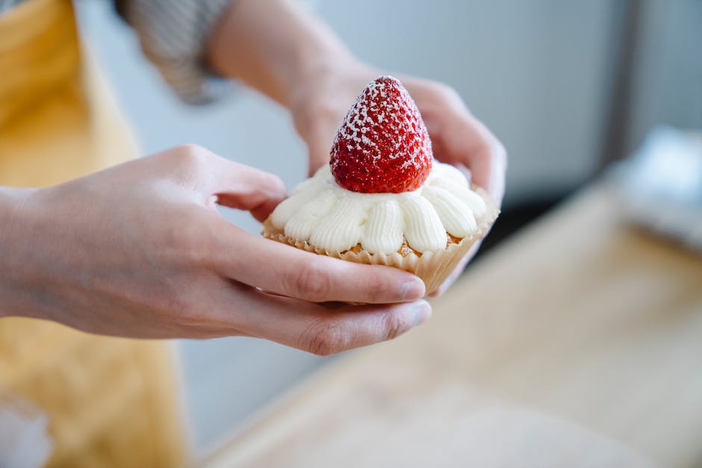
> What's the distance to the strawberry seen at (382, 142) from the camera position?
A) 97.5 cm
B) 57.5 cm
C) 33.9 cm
C)
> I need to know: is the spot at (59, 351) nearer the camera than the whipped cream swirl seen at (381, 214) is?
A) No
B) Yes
A)
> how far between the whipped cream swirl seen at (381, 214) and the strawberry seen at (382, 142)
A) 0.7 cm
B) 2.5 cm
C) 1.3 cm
B)
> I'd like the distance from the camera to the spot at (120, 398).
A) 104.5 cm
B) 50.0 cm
B)
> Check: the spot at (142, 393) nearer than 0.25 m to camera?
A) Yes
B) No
B)
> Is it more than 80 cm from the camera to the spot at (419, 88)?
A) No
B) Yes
A)
